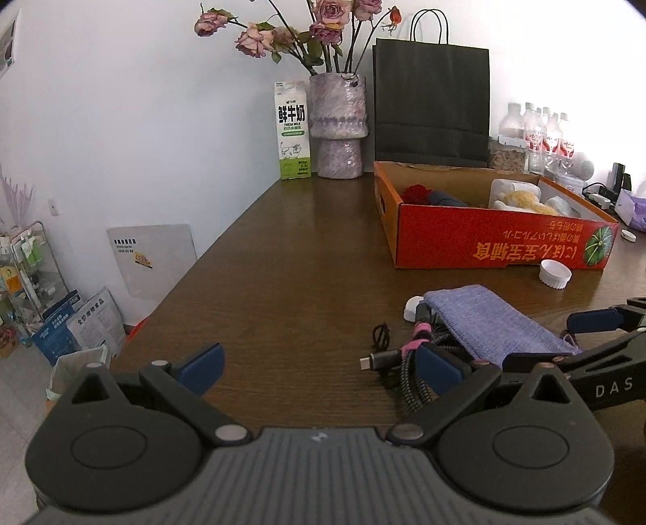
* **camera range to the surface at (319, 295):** 27.8 centimeters
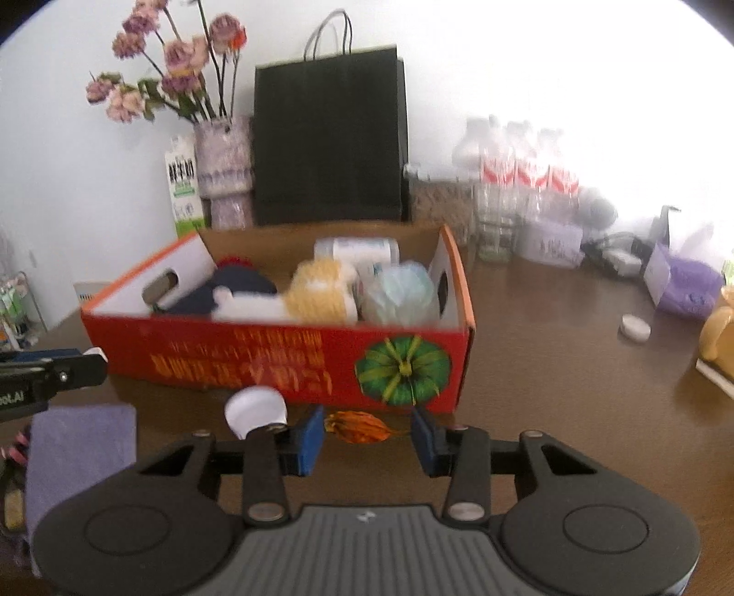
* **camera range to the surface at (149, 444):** 19.9 centimeters
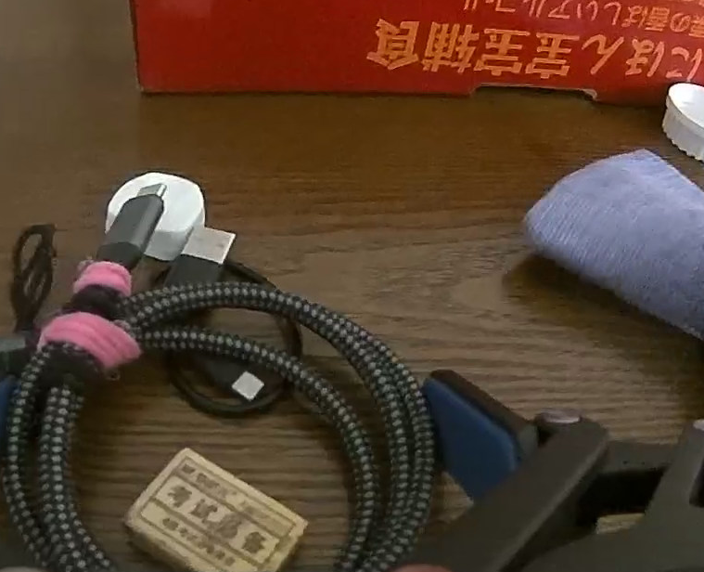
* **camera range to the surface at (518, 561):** 7.3 centimeters
